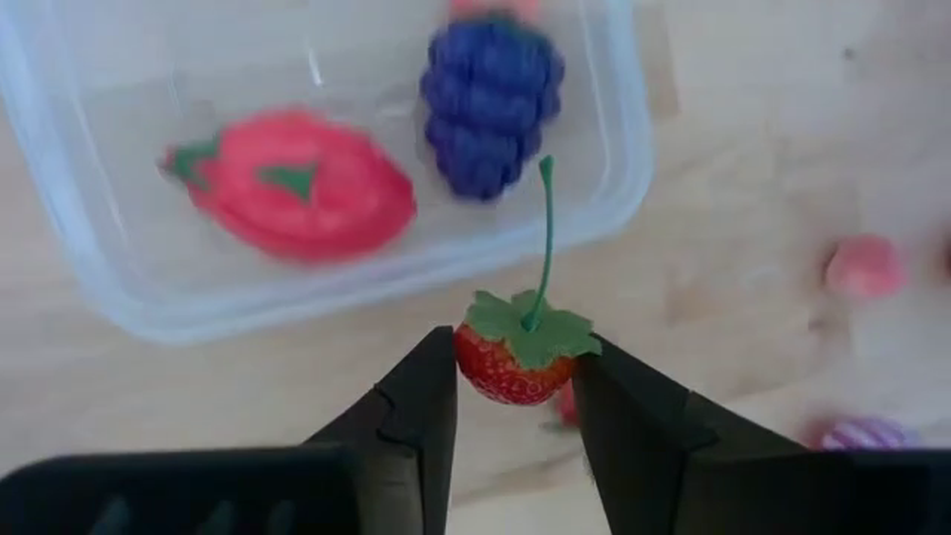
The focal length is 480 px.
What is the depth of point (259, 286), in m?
0.186
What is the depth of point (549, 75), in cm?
15.8
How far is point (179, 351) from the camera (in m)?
0.184
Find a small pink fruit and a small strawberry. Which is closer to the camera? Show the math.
Small pink fruit: pixel (864, 272), depth ≈ 22.2 cm
Small strawberry: pixel (520, 341), depth ≈ 9.1 cm
Depths: 9.1 < 22.2
Answer: small strawberry
